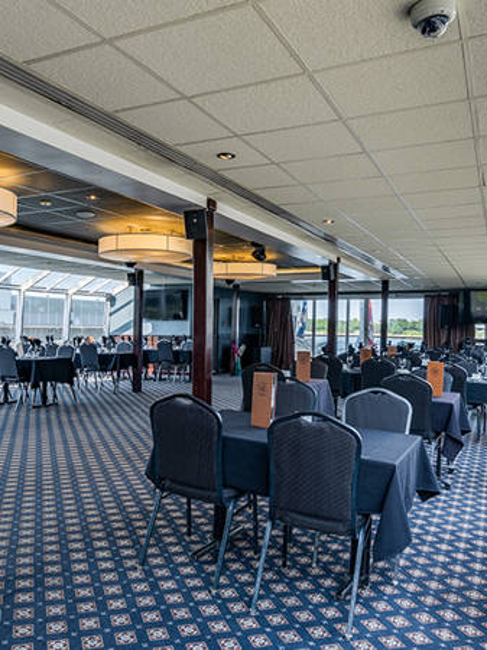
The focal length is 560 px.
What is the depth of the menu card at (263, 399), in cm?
369.9
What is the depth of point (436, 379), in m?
5.535
